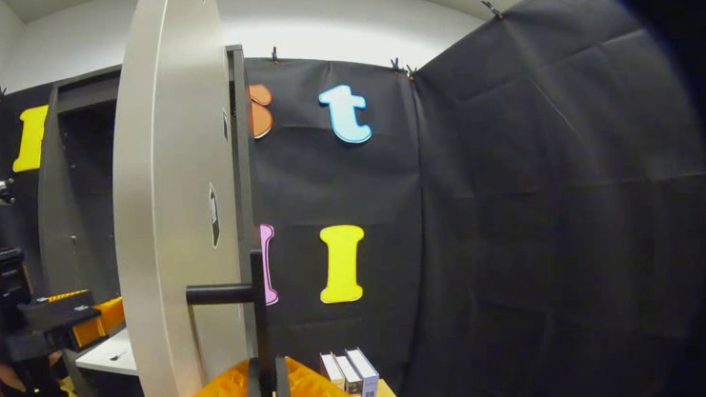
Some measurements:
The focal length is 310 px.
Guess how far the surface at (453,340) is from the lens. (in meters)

0.946 m

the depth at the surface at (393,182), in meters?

1.251 m

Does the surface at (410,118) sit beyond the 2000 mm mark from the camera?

no

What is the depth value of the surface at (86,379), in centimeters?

32.6 cm

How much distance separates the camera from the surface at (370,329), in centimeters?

109.7 cm

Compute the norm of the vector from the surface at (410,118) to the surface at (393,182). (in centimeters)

37.8 cm

